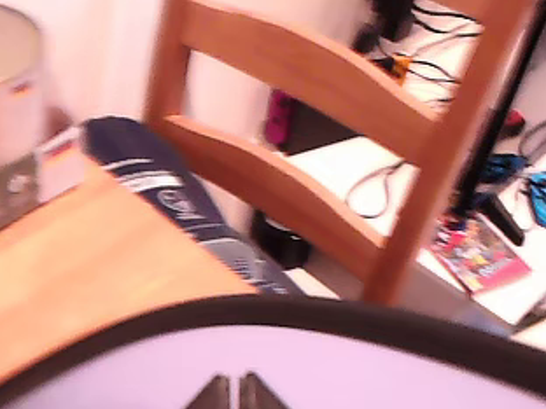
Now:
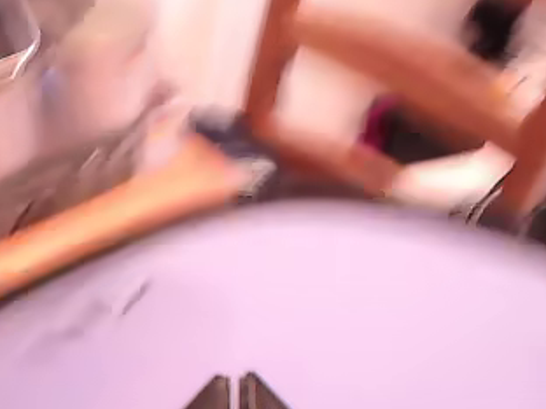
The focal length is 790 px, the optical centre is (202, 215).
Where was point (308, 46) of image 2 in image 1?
[205, 54]
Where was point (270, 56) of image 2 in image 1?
[167, 58]
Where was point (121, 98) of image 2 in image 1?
[13, 132]
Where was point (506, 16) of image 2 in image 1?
out of view
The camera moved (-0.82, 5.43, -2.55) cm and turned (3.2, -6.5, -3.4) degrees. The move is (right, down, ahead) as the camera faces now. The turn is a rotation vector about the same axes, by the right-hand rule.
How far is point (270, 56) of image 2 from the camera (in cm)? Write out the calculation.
In image 1: (167, 58)
Lens distortion: small
Without the rotation = (167, 58) rotated by (-3.2, 6.5, 3.4) degrees = (265, 104)
Shift in y = 104 − 56 = 48 px
Pixels from centre = 104 − 215 = -111 px
Depth = (focal length × move down − pixels from centre × move ahead) / shift = (790 × 5.43 − (-111) × (-2.55)) / 48 = (4289.7 − 283.05) / 48 = 4006.65 / 48 = 83.5 cm
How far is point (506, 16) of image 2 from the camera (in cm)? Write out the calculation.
In image 1: out of view, so can't triangulate
Depth ≈ 119.2 cm
